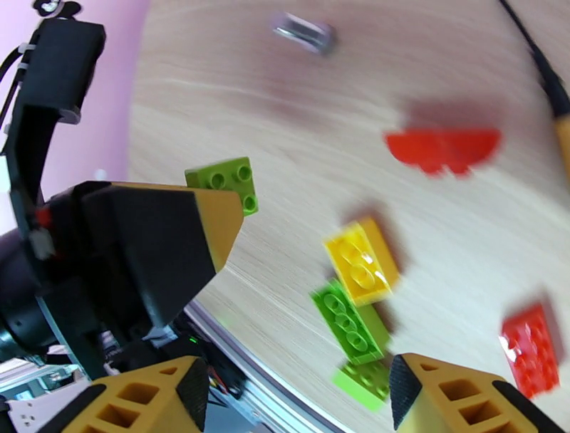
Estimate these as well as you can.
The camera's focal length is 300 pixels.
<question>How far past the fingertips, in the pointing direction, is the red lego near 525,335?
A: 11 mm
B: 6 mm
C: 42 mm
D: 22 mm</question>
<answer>D</answer>
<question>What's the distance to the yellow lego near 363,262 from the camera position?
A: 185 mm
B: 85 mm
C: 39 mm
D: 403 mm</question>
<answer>A</answer>
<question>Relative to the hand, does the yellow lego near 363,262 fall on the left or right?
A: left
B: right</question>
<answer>B</answer>
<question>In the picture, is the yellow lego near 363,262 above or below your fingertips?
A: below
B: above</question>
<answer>B</answer>
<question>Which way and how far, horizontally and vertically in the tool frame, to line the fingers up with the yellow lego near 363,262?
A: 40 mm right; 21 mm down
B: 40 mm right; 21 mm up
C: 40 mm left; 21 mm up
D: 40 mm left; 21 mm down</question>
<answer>A</answer>
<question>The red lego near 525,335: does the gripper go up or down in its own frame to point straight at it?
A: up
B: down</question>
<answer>B</answer>
